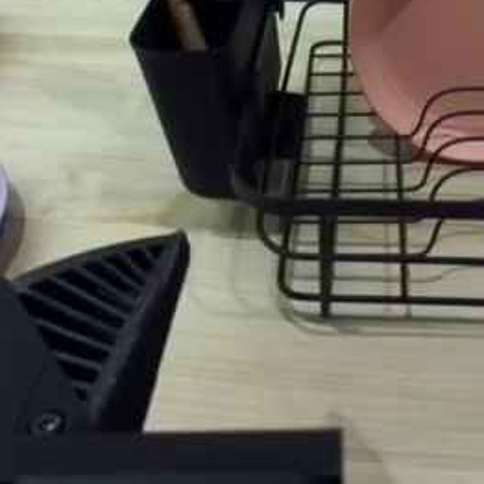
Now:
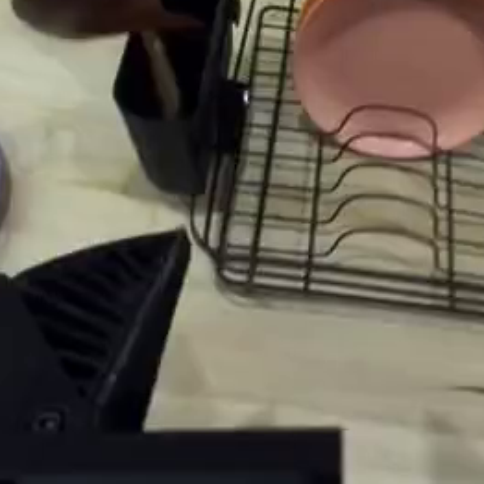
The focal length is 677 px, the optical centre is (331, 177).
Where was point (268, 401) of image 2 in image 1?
[371, 461]
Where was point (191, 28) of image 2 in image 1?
[228, 3]
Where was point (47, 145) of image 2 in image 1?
[70, 186]
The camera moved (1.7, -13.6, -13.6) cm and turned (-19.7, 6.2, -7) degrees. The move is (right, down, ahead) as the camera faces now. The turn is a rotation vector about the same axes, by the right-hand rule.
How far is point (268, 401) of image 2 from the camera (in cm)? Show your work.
Match in image 1: (371, 461)
Lens distortion: small
Corrected for the turn = (371, 461) rotated by (19.7, -6.2, 7) degrees = (278, 212)
Shift in y = 212 - 401 = -189 px
Pixels from centre = 212 - 177 = 35 px
Depth = (focal length * move down - pixels from centre * move ahead) / shift = (677 * (-13.6) - 35 * (-13.6)) / (-189) = (-9207.2 - (-476)) / (-189) = -8731.2 / (-189) = 46.2 cm
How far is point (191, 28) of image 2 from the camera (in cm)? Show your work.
Match in image 1: (228, 3)
Lens distortion: small
Corrected for the turn = (228, 3) rotated by (19.7, -6.2, 7) degrees = (169, -309)
Shift in y = -309 - 28 = -337 px
Pixels from centre = -309 - 177 = -486 px
Depth = (focal length * move down - pixels from centre * move ahead) / shift = (677 * (-13.6) - (-486) * (-13.6)) / (-337) = (-9207.2 - 6609.6) / (-337) = -15816.8 / (-337) = 46.9 cm
